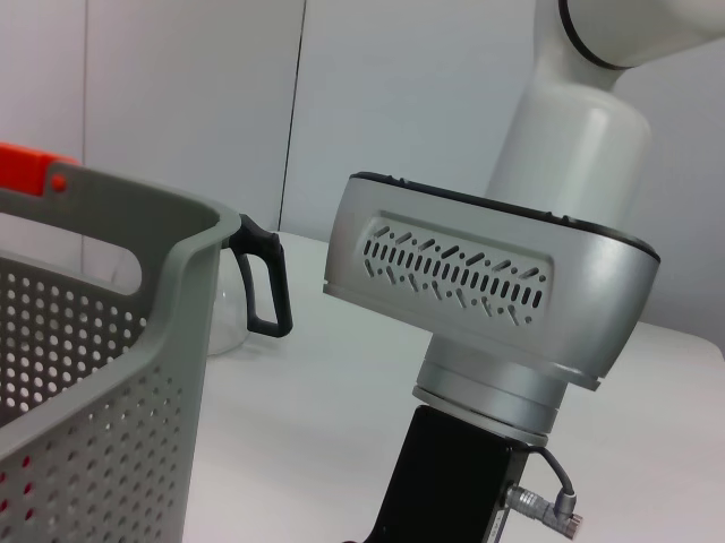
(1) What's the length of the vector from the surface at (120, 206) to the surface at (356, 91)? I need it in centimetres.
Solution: 59.9
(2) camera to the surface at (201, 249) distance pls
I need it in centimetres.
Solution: 27.8
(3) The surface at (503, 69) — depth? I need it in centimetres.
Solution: 85.9
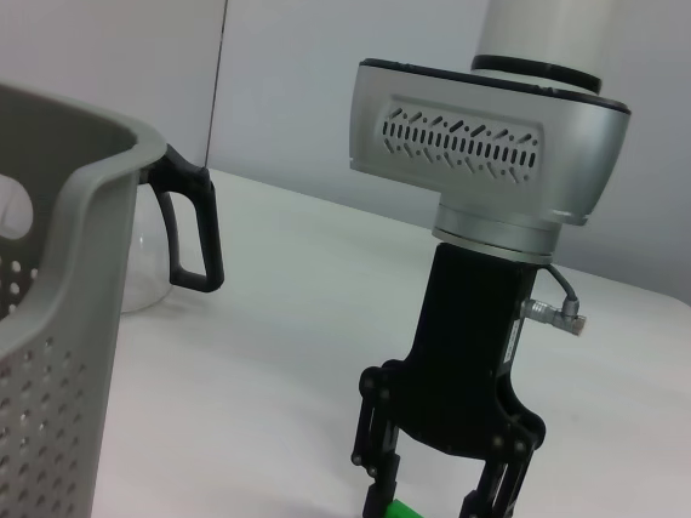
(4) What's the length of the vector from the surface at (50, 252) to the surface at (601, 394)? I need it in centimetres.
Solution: 47.1
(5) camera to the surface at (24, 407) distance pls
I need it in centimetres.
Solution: 22.0
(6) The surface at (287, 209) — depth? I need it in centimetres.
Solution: 82.0
